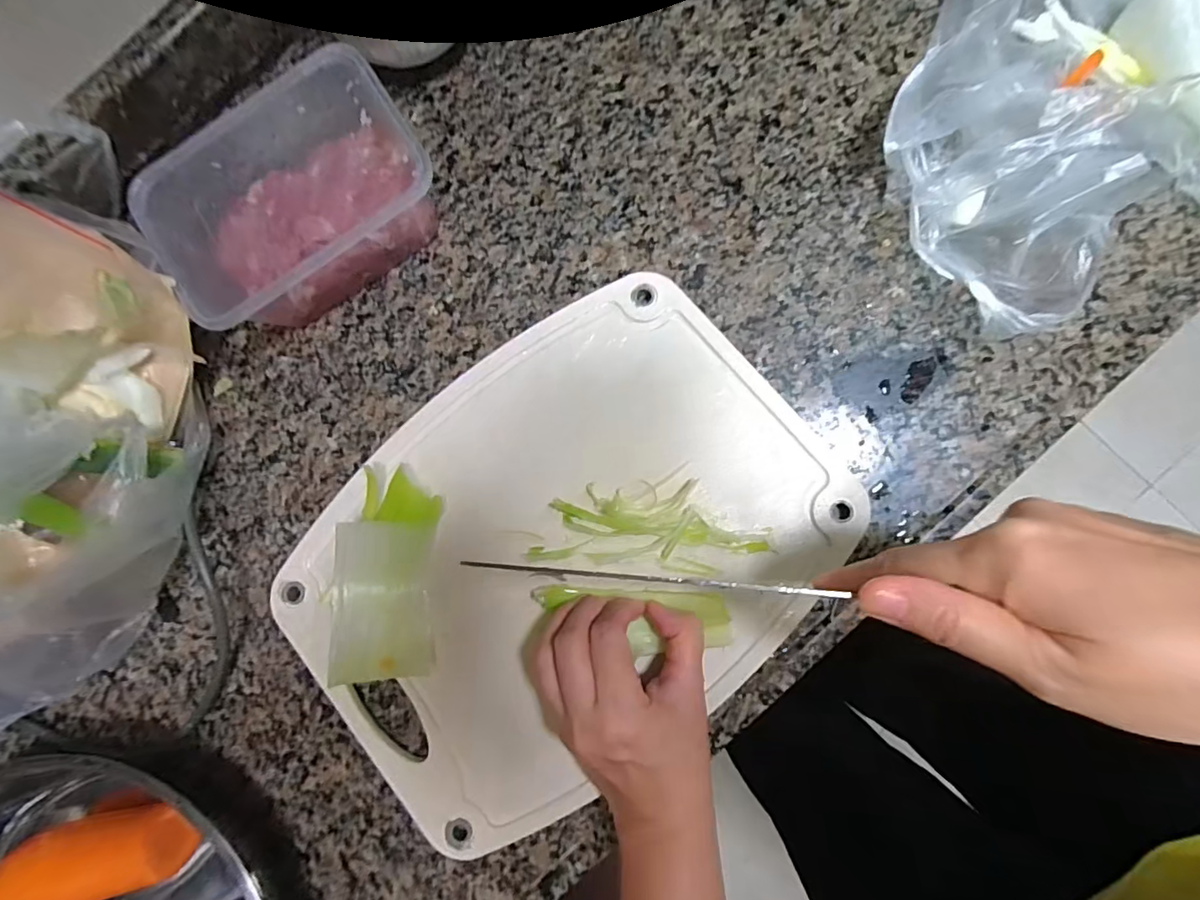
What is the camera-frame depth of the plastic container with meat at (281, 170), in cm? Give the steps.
Edge pixels: (174, 281), (408, 122)
Real size across the view ≈ 18.7 cm
Size in the image = √((408 - 174)² + (281 - 122)²) = 283 px
Focal length ≈ 510 px
Depth = focal length × real size / size in the image = 510 × 18.7 / 283 = 33.7 cm
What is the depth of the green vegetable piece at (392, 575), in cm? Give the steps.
Edge pixels: (395, 468), (381, 681)
Real size across the view ≈ 13.5 cm
Size in the image = √((395 - 381)² + (681 - 468)²) = 213 px
Depth = focal length × real size / size in the image = 510 × 13.5 / 213 = 32.3 cm
